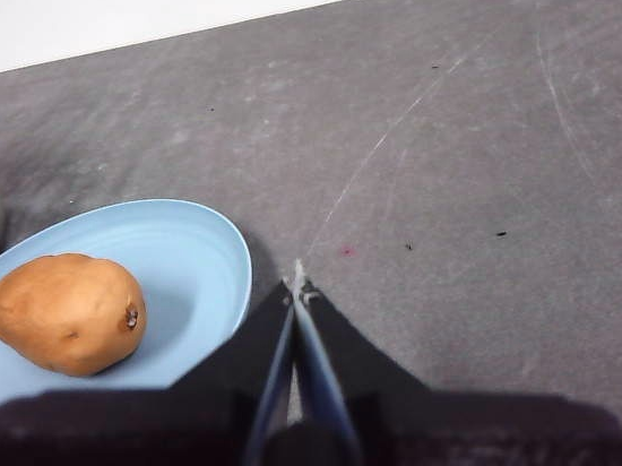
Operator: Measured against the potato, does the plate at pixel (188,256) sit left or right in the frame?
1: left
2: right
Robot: 2
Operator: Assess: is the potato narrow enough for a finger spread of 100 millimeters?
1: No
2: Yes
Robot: 2
